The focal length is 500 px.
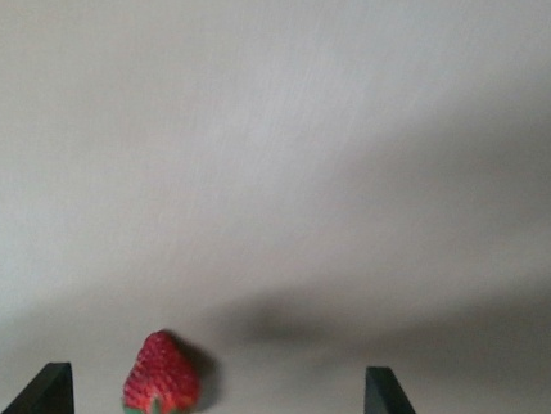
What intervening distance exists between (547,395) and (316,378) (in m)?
0.084

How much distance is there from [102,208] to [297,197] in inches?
3.72

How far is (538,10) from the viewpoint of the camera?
0.517 ft

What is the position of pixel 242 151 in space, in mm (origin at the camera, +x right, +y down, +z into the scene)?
(-14, -22, 199)

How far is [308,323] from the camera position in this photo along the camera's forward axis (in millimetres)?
204

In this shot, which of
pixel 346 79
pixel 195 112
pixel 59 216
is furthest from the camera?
pixel 59 216

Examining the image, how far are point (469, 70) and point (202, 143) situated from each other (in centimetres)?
10.4

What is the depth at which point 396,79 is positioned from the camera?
0.175 meters

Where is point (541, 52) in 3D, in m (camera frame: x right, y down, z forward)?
(0.085, -0.049, 0.160)

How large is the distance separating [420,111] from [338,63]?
34 millimetres

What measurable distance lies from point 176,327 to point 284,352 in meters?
0.052

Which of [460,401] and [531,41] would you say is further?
[460,401]

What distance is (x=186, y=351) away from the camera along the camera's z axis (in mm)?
226

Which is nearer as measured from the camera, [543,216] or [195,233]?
[543,216]

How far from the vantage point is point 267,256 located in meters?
0.204

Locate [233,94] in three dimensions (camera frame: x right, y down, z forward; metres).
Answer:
(-0.017, -0.044, 0.195)

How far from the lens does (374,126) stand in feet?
0.591

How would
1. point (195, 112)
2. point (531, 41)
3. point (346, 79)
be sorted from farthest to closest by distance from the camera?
point (195, 112)
point (346, 79)
point (531, 41)

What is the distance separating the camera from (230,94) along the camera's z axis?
19.6cm

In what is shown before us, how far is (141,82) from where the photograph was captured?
8.17 inches

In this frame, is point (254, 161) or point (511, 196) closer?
point (511, 196)

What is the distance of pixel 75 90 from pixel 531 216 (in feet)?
0.628

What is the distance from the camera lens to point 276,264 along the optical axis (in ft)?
0.667
